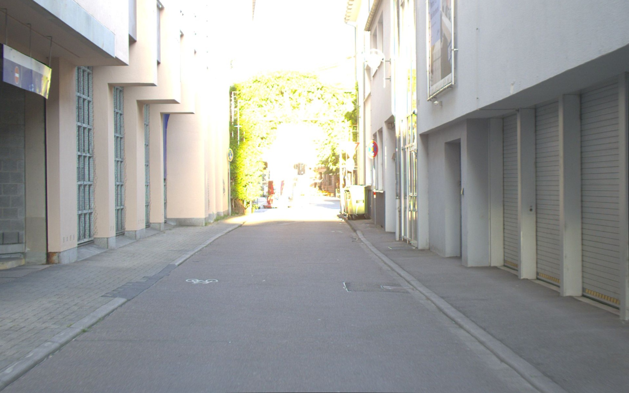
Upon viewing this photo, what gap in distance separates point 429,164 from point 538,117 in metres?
8.37

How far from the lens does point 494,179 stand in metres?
19.8

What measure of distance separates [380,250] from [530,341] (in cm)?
1539

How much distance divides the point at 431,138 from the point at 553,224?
8.65m

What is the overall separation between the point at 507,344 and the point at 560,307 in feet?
9.22

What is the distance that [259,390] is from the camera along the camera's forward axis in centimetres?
837

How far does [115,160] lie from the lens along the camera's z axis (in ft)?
81.0

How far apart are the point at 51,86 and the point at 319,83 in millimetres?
38384

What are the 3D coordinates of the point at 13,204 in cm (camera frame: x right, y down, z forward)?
(-512, 20, 1923)

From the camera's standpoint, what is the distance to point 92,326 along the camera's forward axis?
11589 mm

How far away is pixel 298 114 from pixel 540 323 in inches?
1678

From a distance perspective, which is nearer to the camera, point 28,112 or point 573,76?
point 573,76

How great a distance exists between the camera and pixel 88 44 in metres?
17.8

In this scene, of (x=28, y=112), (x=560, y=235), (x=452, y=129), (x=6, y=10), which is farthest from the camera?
(x=452, y=129)

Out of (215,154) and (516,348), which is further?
(215,154)

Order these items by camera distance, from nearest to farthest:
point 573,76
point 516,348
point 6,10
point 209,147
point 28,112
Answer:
point 516,348
point 573,76
point 6,10
point 28,112
point 209,147

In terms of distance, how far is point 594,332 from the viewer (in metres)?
11.1

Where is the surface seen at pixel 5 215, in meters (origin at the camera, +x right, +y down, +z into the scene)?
(-5.23, 0.39, 19.12)

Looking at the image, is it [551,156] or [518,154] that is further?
[518,154]

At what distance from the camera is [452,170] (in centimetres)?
2311

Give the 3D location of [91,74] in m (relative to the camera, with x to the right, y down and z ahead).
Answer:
(-4.60, -2.43, 23.35)

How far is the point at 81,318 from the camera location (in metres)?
12.2

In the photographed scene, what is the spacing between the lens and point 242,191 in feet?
176
